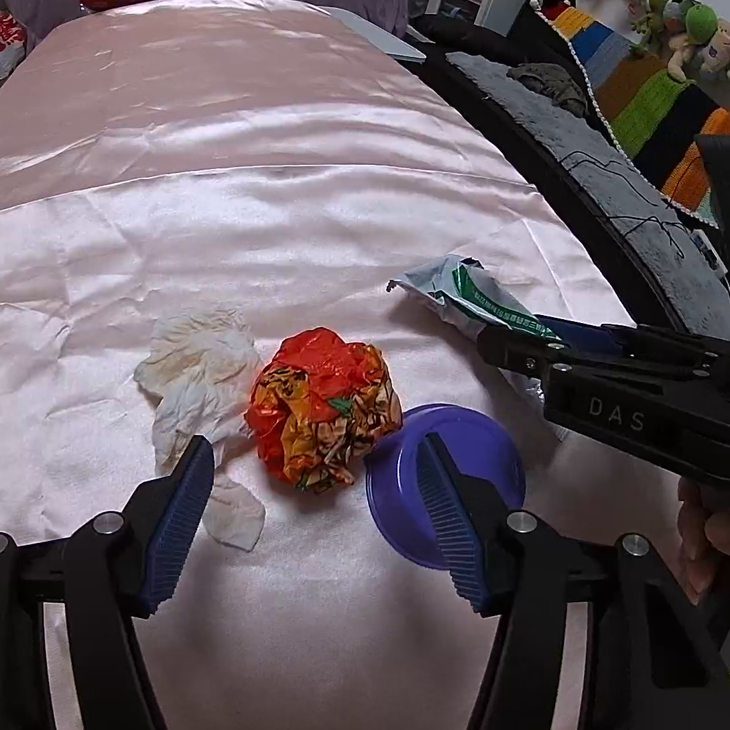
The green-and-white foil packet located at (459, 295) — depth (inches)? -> 7.7 inches
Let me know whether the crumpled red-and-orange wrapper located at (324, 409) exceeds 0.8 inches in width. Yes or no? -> yes
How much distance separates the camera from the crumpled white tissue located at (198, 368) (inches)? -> 6.1 inches
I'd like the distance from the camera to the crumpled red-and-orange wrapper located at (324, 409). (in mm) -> 130 millimeters
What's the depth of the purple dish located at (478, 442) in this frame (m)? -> 0.165 meters
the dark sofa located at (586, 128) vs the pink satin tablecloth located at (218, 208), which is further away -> the dark sofa
